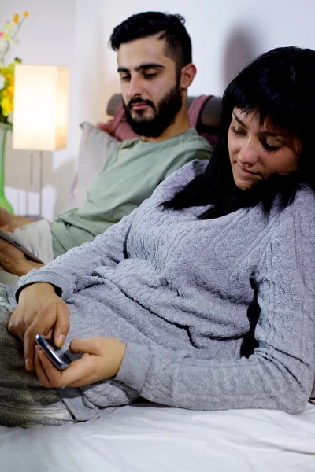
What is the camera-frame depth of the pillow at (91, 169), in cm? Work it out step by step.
Edges: (87, 122), (73, 208)
Physical size across the view ≈ 34.9 cm
Size in pixels = √((87 − 73)² + (208 − 122)²) = 87 px
Focal length ≈ 610 px
Depth = focal length × physical size / size in pixels = 610 × 34.9 / 87 = 244.7 cm
